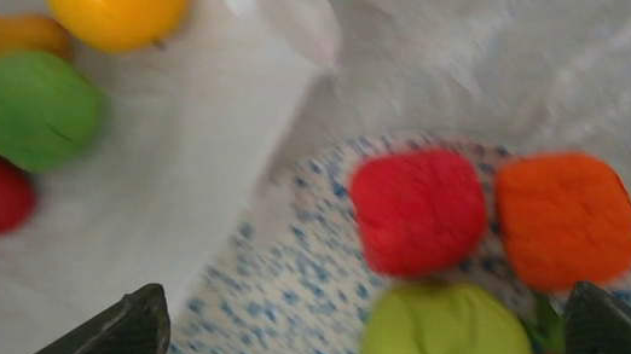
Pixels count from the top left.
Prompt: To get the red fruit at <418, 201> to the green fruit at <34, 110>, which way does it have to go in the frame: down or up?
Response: Up

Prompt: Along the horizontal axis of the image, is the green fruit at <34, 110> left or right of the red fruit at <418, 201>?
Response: Left

